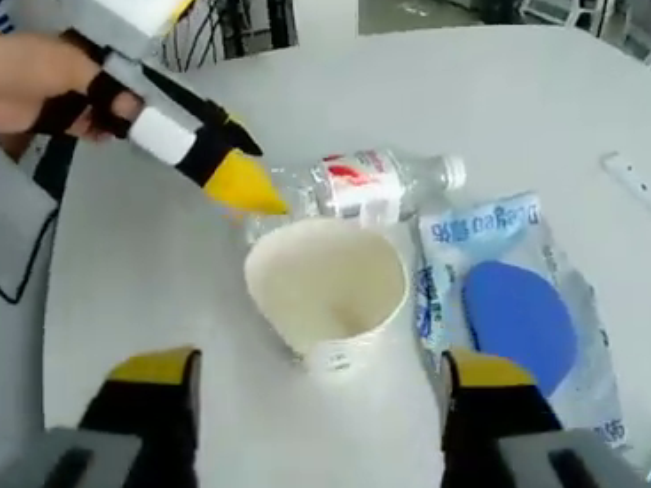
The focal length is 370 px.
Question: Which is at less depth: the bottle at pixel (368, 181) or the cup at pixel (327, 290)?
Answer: Closer: the cup

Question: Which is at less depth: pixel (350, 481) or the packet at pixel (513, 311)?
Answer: Closer: pixel (350, 481)

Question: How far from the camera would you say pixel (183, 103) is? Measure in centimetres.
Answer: That's 23.7cm.

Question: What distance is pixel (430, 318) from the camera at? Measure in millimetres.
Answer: Its depth is about 231mm.

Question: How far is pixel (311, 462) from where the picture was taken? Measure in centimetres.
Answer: About 18.0cm.

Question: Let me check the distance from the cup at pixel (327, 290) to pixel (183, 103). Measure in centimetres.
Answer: They're about 16.4cm apart.

